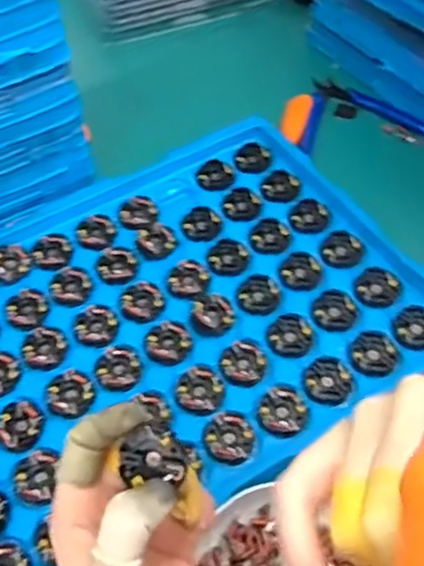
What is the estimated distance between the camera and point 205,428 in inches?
16.73

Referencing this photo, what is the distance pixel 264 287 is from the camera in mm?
487

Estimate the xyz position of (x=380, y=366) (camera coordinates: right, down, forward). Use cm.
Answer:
(11.0, 5.4, 45.1)

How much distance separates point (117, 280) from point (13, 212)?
11.0 cm

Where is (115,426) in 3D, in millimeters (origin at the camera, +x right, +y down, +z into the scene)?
(-44, 64, 300)

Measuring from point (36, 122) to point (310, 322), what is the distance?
0.819ft

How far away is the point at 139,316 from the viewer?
1.547ft

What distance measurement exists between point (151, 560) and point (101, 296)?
0.686 feet

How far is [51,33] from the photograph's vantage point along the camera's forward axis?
43.6 cm

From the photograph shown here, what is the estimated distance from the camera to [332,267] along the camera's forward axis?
50.3 centimetres

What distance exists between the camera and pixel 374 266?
0.497 metres

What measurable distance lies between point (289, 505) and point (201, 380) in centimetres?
21.7

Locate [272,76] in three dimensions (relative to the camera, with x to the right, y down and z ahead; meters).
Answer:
(0.078, -0.265, 0.830)

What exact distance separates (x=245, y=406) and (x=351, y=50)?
15.15 inches

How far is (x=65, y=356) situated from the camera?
0.453 metres

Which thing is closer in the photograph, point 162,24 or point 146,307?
point 146,307

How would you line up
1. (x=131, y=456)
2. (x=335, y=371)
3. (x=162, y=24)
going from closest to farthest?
(x=131, y=456) → (x=335, y=371) → (x=162, y=24)

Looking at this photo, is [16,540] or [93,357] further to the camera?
[93,357]

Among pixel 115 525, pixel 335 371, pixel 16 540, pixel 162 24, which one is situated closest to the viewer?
pixel 115 525

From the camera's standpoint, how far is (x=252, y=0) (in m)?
0.711

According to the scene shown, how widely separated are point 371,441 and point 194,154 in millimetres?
387

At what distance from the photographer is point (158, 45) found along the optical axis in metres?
0.808
